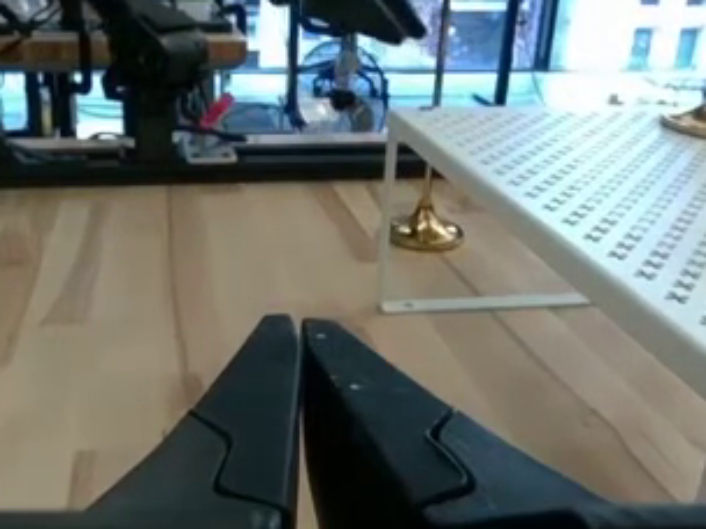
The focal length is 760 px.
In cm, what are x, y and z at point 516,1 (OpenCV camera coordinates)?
(72.8, -119.6, 347.2)

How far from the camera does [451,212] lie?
0.703 metres

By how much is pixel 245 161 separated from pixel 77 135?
22.0 cm

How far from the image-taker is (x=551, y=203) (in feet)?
1.045

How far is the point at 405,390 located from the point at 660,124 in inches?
16.82

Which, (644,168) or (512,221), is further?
(644,168)

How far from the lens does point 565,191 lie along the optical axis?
336 millimetres

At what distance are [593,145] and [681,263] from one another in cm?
15.6

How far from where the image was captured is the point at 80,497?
32.8 cm

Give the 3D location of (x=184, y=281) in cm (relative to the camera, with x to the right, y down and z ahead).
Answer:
(-12.3, 1.3, 53.7)

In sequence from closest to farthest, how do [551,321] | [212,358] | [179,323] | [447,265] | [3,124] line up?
[212,358], [179,323], [551,321], [447,265], [3,124]

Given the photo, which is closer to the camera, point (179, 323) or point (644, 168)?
point (644, 168)

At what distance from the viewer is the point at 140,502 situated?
5.7 cm

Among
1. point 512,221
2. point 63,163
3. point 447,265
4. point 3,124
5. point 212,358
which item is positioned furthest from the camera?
point 3,124

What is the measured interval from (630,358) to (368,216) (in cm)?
26.7

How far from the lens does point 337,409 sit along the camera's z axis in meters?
0.082

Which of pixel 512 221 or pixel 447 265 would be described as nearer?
pixel 512 221

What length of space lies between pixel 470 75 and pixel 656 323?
3418mm

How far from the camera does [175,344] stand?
0.455 metres

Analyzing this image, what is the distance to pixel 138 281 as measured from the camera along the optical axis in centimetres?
53.0

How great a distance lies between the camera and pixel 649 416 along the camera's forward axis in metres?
0.433

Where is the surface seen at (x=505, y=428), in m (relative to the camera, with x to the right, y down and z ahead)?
(0.077, 0.085, 0.409)

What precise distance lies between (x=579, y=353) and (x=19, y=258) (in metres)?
0.401
